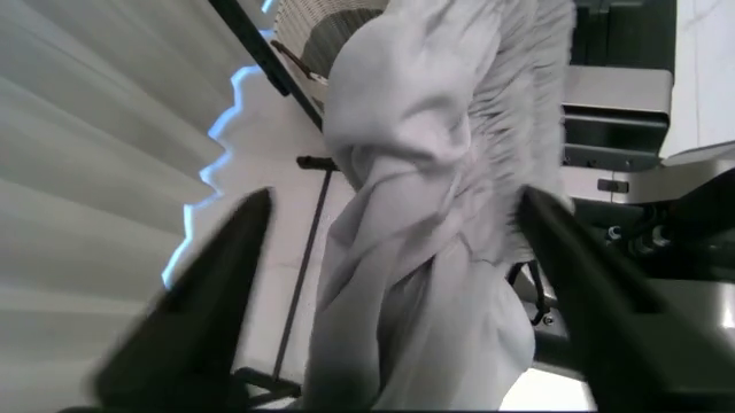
Measured from the camera, the closer of the point at (x=132, y=61) and the point at (x=203, y=101) is the point at (x=132, y=61).
Of the point at (x=294, y=196) and the point at (x=51, y=141), the one with the larger depth is the point at (x=294, y=196).
A straight line from the point at (x=334, y=40) to the point at (x=663, y=215) would be 107 cm long.
The image puts the point at (x=314, y=61) at a depth of 115 cm.
